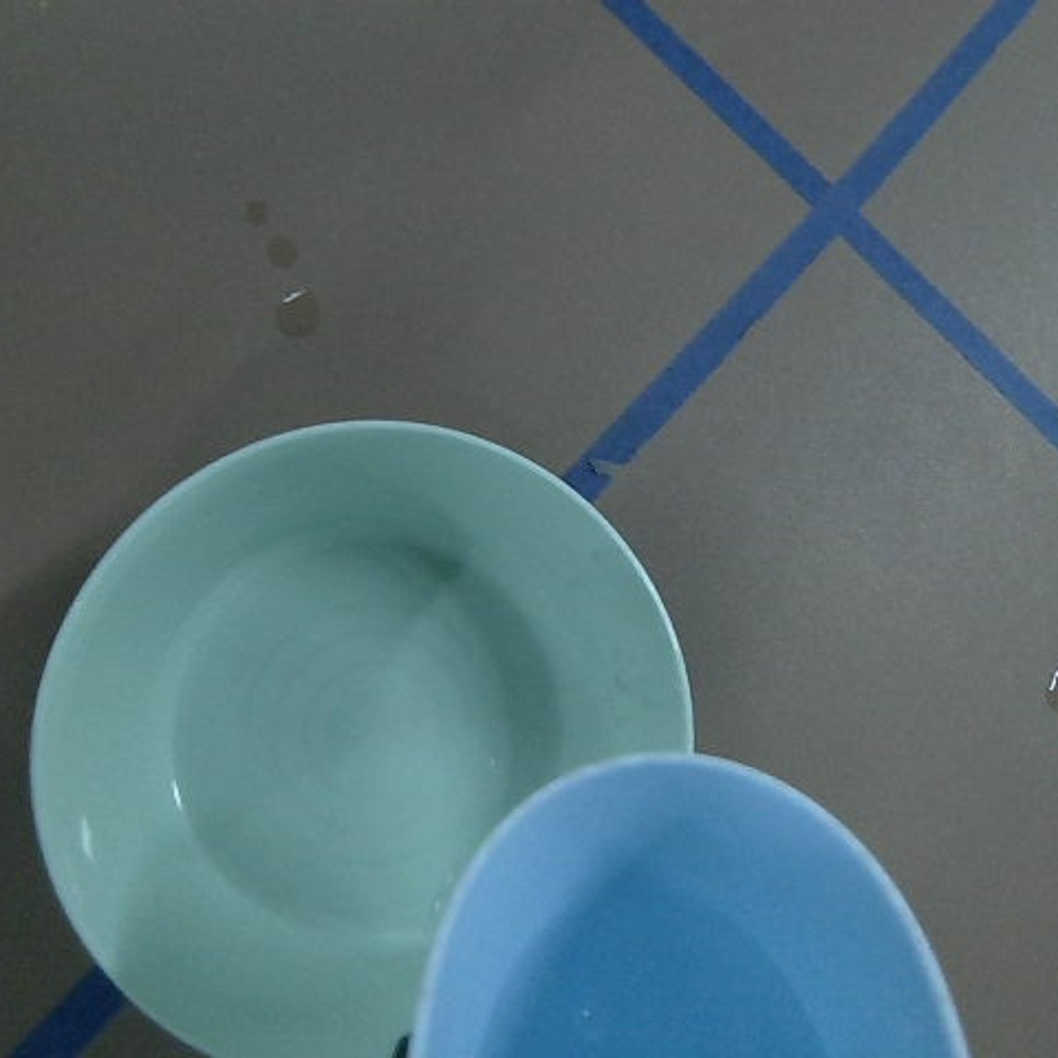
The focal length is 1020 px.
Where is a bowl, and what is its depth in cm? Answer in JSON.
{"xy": [371, 629], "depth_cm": 23.4}
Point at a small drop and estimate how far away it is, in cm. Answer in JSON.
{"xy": [298, 309], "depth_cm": 24.6}
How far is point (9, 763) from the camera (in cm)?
21.5
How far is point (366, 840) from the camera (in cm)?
22.5
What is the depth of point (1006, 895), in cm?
26.2
